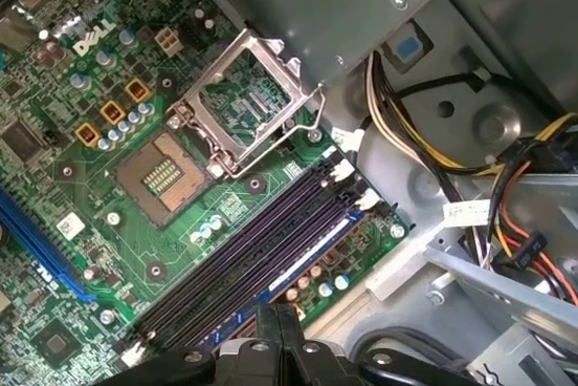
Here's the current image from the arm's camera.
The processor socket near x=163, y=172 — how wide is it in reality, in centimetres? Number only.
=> 3.9
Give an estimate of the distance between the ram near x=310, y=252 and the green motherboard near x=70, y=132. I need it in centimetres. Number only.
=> 14.7
